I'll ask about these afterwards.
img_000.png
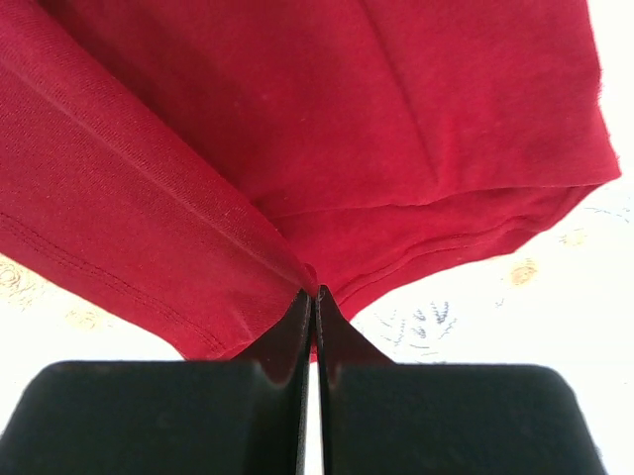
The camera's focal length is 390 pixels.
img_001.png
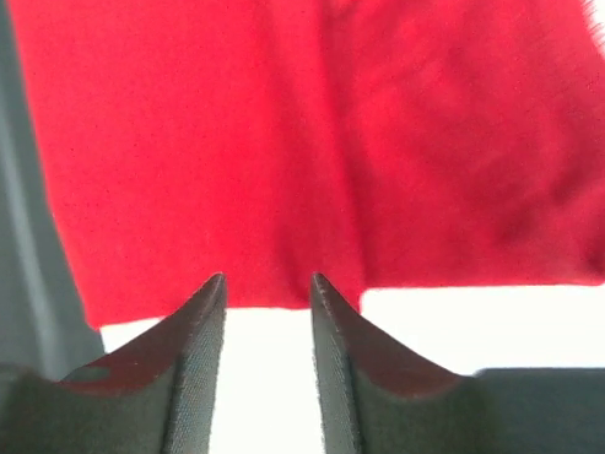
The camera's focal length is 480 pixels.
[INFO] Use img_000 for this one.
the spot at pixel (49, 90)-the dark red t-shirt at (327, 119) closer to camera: the spot at pixel (49, 90)
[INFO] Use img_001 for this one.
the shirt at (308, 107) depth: 22.0 centimetres
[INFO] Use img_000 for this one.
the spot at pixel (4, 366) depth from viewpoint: 21.9 centimetres
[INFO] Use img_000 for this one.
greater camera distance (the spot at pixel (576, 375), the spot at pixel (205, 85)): the spot at pixel (576, 375)
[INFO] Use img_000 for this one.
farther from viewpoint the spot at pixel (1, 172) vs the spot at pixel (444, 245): the spot at pixel (444, 245)
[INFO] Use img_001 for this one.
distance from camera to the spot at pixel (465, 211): 21.0 centimetres
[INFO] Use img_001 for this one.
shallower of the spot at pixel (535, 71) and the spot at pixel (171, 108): the spot at pixel (535, 71)
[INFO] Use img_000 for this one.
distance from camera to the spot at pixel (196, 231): 17.3 centimetres
